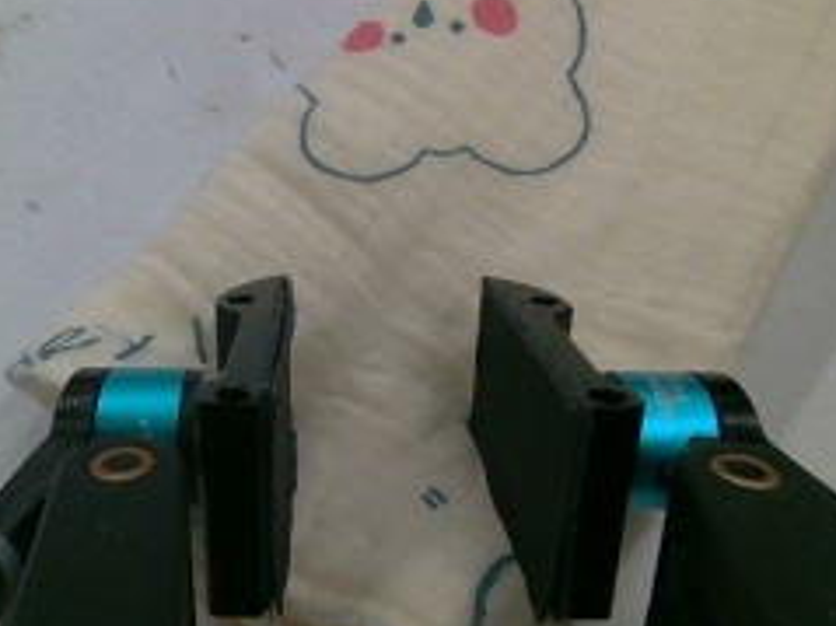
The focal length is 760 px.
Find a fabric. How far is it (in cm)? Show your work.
Pixel: (561, 131)
Opposite edges: (303, 86), (739, 345)
Apparent size = √((739 − 303)² + (345 − 86)²) = 507 px
Actual size ≈ 7.0 cm
Depth = focal length × actual size ÷ apparent size = 760 × 7.0 ÷ 507 = 10.5 cm
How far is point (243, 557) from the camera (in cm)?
7.5
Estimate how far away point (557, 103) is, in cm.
11.5
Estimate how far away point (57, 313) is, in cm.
12.7
